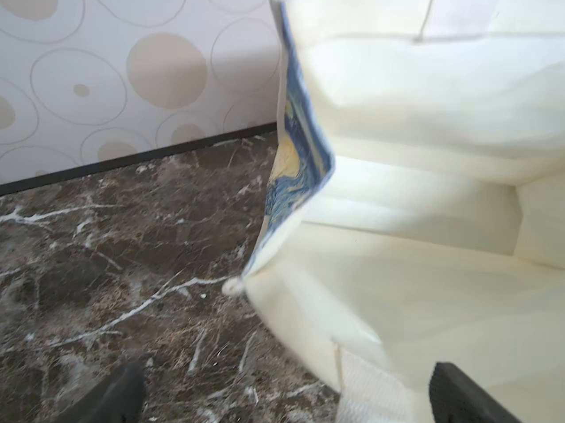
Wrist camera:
1. Which one is farther, camera-wise: pixel (32,99) or pixel (257,124)?
pixel (257,124)
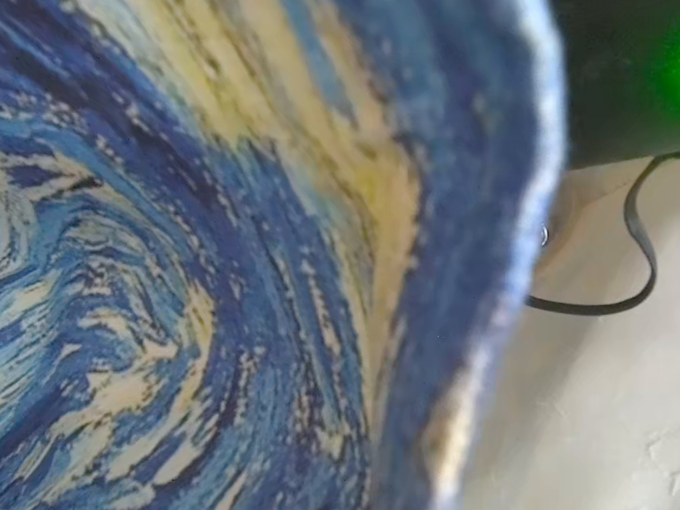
2. Which one is farther, camera-wise: pixel (51,331) or pixel (588,54)?
pixel (51,331)
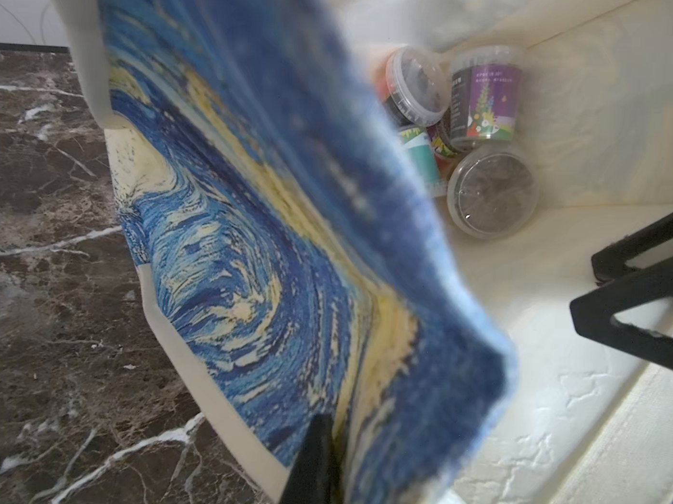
3. Which one is farther, camera-wise: pixel (318,432) or pixel (668,341)?
pixel (668,341)
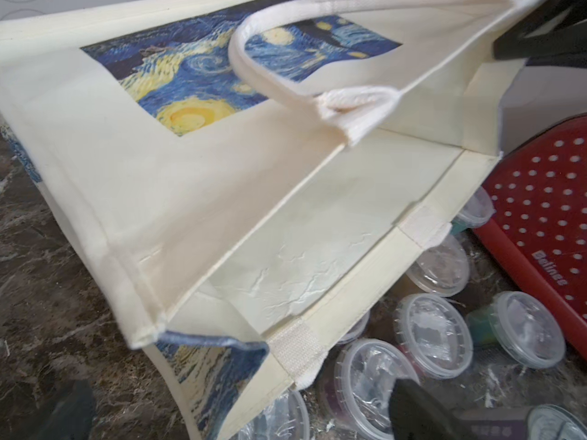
4. Which one is farther, camera-wise: pixel (24,304) or pixel (12,399)?
pixel (24,304)
